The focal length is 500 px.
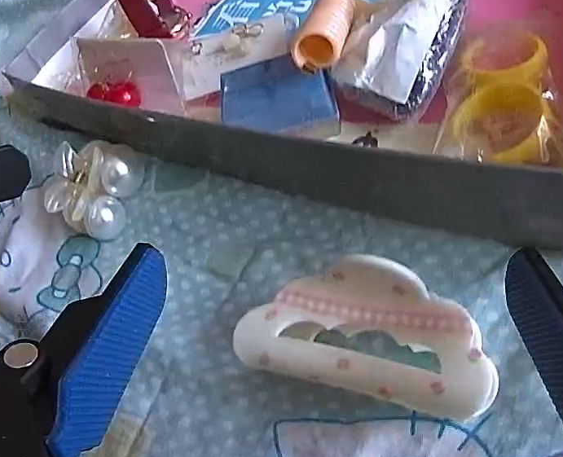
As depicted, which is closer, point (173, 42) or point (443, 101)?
point (443, 101)

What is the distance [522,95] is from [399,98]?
0.141 ft

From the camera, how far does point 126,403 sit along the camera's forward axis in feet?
0.563

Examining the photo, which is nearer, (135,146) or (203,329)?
(203,329)

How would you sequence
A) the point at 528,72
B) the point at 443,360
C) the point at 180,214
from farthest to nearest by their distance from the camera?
1. the point at 180,214
2. the point at 528,72
3. the point at 443,360

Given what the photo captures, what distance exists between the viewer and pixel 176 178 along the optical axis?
0.215m

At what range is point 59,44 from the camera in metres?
0.277

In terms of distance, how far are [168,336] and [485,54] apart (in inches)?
6.26

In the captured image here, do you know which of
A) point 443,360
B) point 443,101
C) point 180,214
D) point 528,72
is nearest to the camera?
point 443,360

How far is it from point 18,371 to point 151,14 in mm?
217

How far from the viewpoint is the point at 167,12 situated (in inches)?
10.52

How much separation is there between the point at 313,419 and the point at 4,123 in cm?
26.4

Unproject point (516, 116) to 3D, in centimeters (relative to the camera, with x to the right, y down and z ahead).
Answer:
(7.8, -3.6, 15.1)

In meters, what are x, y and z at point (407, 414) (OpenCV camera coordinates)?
(0.036, 0.057, 0.141)

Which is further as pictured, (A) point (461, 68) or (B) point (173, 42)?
(B) point (173, 42)

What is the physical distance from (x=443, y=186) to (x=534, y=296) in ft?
0.164

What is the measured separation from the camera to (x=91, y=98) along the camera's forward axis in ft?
0.664

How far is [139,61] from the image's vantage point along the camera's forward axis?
213mm

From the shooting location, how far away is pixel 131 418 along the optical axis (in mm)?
168

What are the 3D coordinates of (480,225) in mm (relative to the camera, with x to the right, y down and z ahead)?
(62, 1, 149)

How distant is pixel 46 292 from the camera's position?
20.8 cm

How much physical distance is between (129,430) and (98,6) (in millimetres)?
259

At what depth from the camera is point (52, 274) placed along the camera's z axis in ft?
0.701
